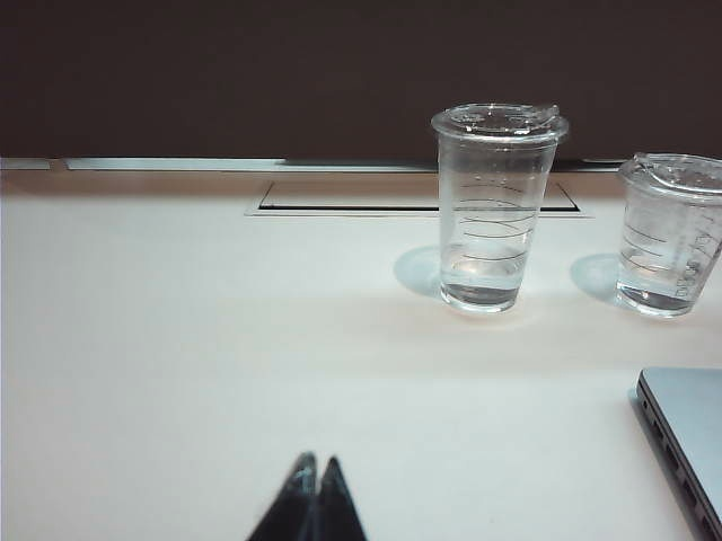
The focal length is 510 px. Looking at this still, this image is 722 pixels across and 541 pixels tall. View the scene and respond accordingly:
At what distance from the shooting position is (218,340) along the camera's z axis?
0.389m

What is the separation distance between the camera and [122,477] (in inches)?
11.11

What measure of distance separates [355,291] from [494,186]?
0.158 m

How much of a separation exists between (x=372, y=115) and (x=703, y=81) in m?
0.401

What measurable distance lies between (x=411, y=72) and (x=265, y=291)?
345mm

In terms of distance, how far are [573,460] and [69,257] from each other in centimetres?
48.3

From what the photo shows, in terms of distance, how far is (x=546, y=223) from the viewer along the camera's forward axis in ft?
1.865

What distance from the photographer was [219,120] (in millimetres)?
674

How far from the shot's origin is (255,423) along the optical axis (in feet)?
1.037

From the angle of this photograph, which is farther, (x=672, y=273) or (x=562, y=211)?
(x=562, y=211)

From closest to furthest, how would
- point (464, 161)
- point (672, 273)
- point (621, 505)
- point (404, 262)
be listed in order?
1. point (621, 505)
2. point (464, 161)
3. point (672, 273)
4. point (404, 262)

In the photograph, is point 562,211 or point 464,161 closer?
point 464,161

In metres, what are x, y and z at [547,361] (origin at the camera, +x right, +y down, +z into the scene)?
(0.126, 0.064, 0.364)

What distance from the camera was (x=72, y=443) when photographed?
30.4 cm

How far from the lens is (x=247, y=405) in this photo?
0.329 m

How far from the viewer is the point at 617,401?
328mm

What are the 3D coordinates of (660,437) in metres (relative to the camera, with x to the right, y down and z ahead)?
(0.164, 0.094, 0.290)
